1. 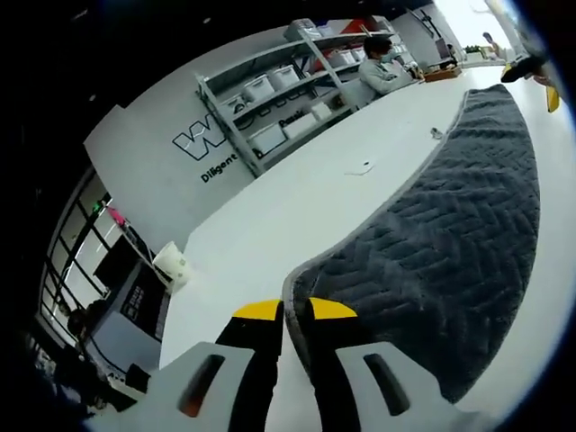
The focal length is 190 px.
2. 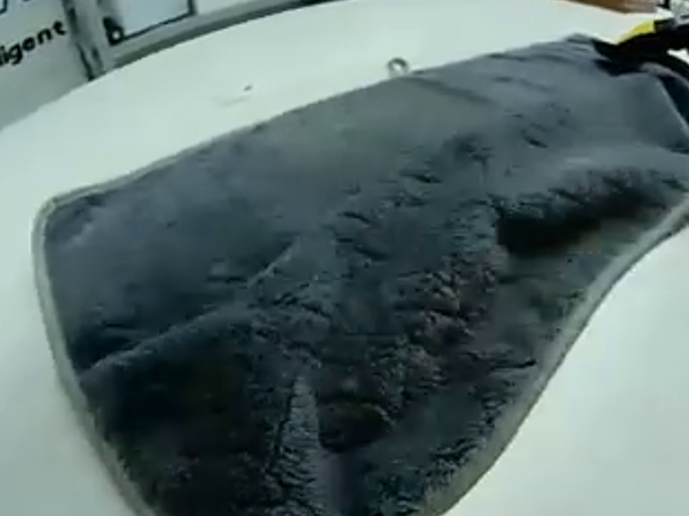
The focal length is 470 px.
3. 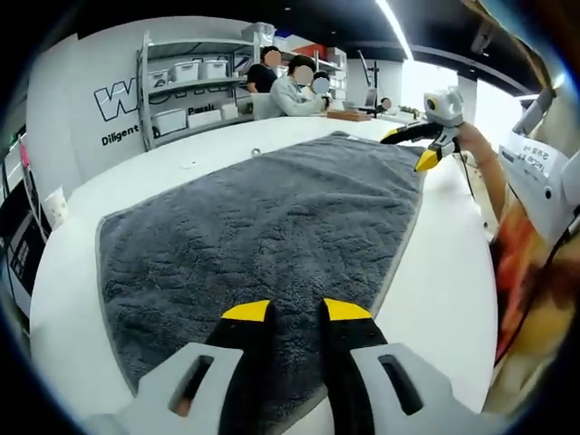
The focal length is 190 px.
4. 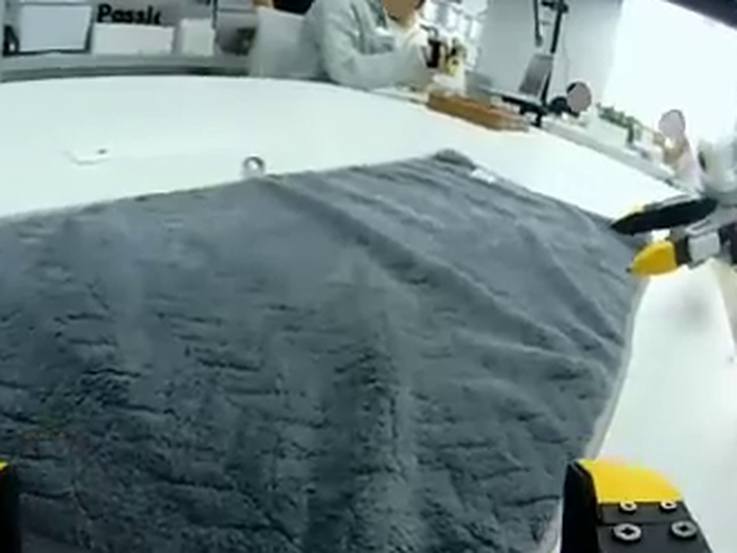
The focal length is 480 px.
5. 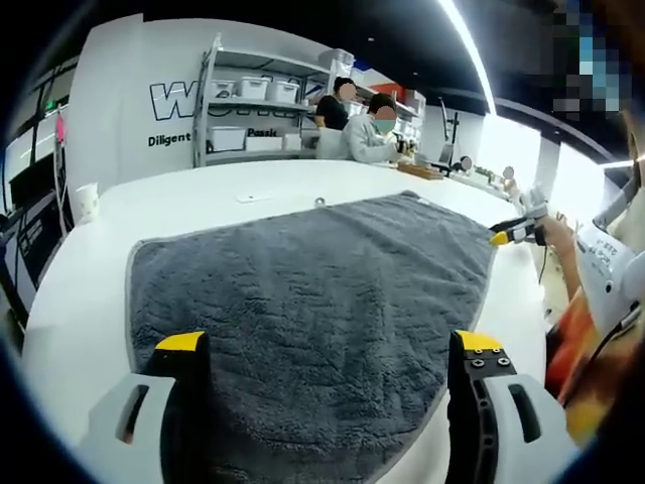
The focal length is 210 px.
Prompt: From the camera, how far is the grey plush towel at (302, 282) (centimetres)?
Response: 21.5 cm

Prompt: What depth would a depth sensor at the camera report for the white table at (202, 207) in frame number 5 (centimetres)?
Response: 38.2 cm

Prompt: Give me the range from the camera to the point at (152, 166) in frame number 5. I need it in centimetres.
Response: 171.1 cm

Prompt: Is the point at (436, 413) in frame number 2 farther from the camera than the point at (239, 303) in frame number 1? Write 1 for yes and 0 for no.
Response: 0

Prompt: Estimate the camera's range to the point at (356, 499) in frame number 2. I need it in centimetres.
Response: 12.3 cm

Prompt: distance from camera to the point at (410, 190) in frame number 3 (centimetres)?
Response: 26.9 cm

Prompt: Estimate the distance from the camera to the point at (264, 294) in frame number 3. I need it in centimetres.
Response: 12.8 cm

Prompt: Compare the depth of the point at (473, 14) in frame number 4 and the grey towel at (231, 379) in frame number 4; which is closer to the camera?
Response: The grey towel at (231, 379) in frame number 4

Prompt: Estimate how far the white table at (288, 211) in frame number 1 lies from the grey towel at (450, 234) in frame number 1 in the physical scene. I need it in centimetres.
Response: 27.1 cm

